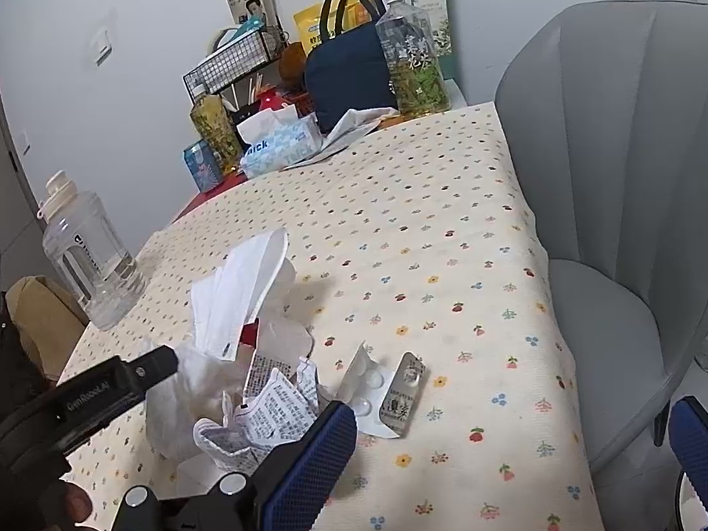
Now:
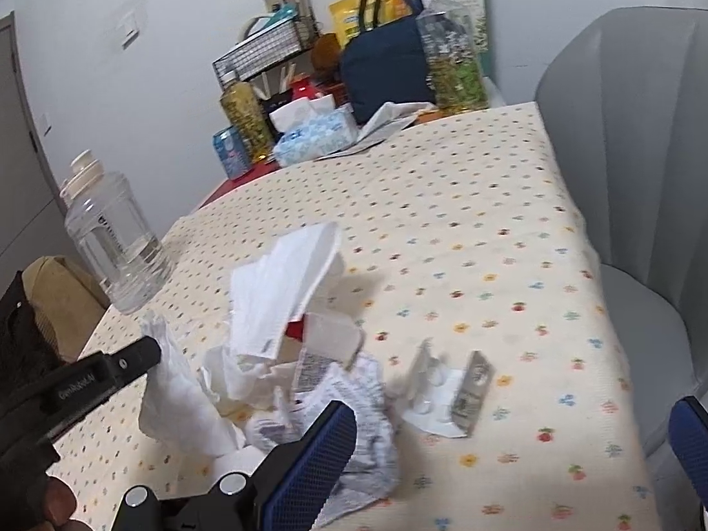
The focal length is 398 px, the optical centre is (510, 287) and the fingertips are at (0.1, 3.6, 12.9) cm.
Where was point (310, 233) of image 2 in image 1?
[259, 242]
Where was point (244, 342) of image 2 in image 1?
[205, 352]
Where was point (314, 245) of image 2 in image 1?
[263, 254]
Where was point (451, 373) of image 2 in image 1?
[390, 375]
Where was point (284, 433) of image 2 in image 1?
[228, 435]
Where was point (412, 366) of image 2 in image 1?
[350, 369]
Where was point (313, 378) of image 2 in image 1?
[261, 383]
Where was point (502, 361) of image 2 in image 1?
[439, 362]
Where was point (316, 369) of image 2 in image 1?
[265, 375]
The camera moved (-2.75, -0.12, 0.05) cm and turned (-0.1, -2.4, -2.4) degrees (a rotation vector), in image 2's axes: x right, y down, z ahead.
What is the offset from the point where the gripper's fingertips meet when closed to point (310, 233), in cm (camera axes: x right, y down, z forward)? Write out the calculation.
Same point in image 1: (259, 242)
Lens distortion: too large to triangulate
Estimated depth: about 22.8 cm
Right of the camera: about -12.7 cm
Down from the camera: about -3.5 cm
Offset = (right, down, depth) - fingertips = (-12.7, -3.5, 22.8) - (0.1, 3.6, 12.9) = (-12.8, -7.1, 9.9) cm
Between the fingers? no
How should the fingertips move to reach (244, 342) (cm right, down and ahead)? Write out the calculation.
Same point in image 1: (205, 352)
Lens distortion: too large to triangulate
Estimated depth: about 20.3 cm
Right of the camera: about -16.3 cm
Down from the camera: about 3.3 cm
Offset = (right, down, depth) - fingertips = (-16.3, 3.3, 20.3) - (0.1, 3.6, 12.9) = (-16.4, -0.3, 7.4) cm
Between the fingers? no
